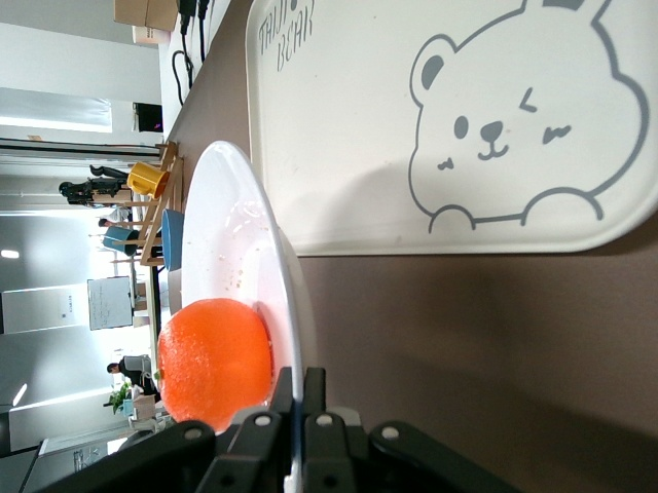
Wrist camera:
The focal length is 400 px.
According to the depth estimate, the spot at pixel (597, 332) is 14.4 cm from the camera.
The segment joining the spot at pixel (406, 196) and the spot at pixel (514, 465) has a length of 14.3 cm.
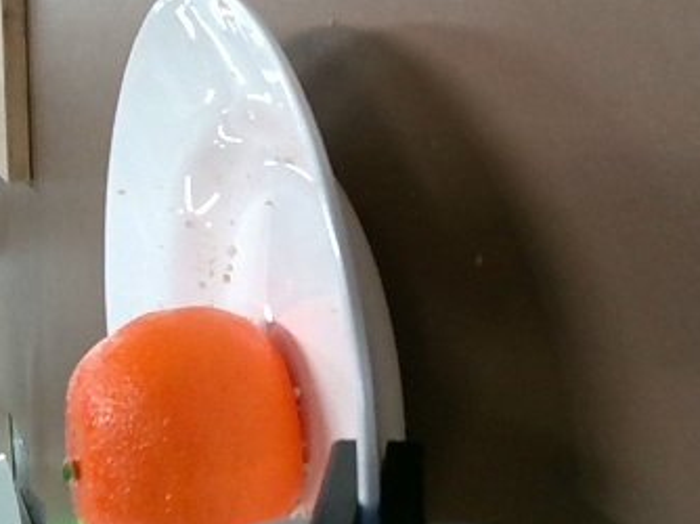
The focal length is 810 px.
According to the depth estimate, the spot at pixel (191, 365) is 20.8 cm from the camera.
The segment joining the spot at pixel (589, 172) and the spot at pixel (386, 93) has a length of 7.0 cm.
